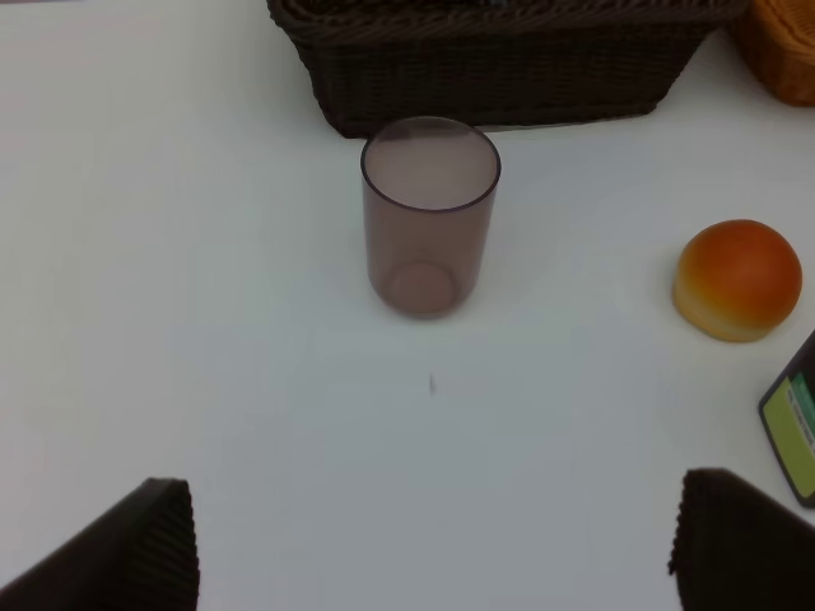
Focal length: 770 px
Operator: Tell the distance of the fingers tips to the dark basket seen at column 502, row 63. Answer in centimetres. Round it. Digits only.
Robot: 40
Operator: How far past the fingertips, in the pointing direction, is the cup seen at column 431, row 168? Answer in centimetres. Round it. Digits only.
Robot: 29
